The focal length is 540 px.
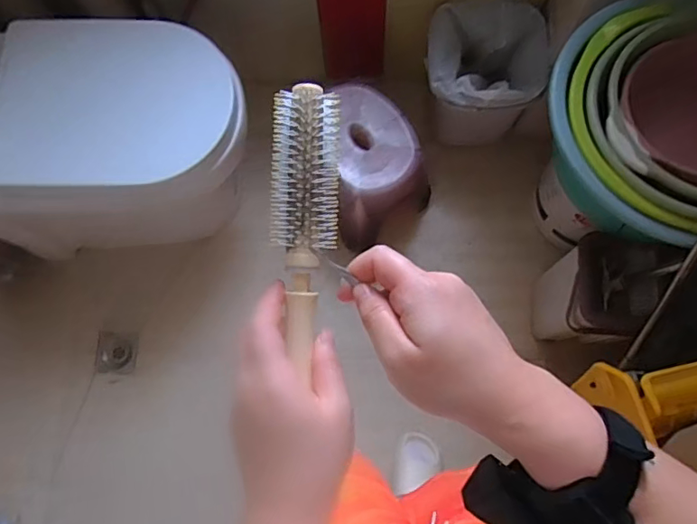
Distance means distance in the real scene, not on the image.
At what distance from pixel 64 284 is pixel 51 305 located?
0.186 feet

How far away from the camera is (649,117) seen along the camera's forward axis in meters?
1.040

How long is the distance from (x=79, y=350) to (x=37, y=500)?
1.105 feet

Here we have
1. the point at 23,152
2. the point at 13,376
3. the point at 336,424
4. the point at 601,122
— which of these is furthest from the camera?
the point at 13,376

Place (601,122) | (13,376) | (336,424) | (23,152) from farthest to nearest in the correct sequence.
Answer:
(13,376) > (23,152) > (601,122) > (336,424)

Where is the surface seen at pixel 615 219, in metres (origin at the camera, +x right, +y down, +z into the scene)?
(0.403, -0.063, 0.811)

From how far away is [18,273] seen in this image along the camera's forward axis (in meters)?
1.209

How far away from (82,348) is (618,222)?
116.9cm

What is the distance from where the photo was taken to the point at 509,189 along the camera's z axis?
4.420ft

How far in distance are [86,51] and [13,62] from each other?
0.440 ft

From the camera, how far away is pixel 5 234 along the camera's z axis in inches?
48.12

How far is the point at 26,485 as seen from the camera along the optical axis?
3.940 ft

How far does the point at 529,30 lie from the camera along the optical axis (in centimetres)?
108.3

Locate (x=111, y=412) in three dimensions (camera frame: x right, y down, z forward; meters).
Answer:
(-0.570, 0.362, 1.291)

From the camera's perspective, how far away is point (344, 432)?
297 mm

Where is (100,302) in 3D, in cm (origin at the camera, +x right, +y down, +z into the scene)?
(-59.3, 9.6, 128.5)

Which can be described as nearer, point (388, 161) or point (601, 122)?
point (601, 122)

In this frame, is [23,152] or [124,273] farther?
[124,273]

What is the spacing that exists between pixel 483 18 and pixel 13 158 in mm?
972

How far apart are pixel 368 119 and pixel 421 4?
0.892 feet

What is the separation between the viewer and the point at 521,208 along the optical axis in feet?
4.404

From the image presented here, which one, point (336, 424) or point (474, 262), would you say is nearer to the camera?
point (336, 424)

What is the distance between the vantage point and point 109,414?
4.240ft
